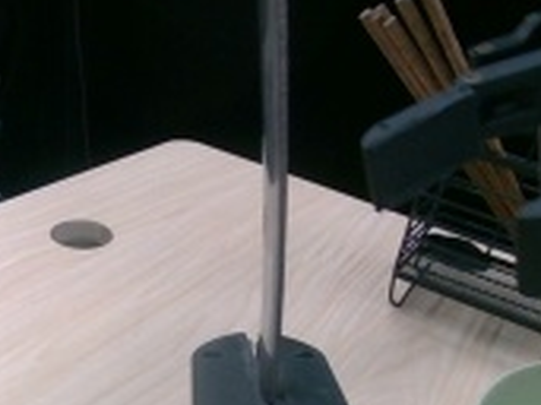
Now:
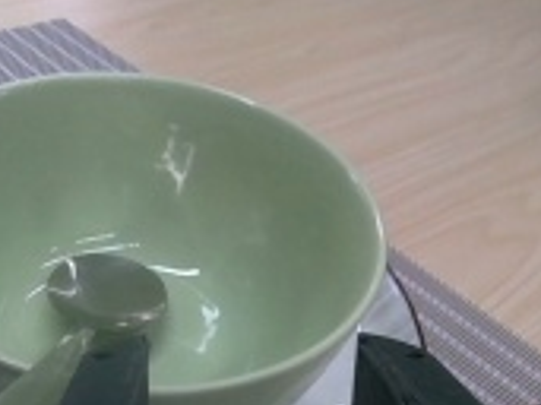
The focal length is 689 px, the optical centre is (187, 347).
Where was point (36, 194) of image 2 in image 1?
out of view
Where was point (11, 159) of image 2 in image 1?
out of view
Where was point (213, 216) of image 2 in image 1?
out of view
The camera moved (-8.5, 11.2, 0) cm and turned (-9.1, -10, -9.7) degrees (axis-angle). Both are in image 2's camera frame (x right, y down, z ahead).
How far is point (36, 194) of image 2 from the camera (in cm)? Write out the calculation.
In image 1: out of view, so can't triangulate
Depth ≈ 20.8 cm
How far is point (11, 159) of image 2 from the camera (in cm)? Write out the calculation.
In image 1: out of view, so can't triangulate
Depth ≈ 19.8 cm
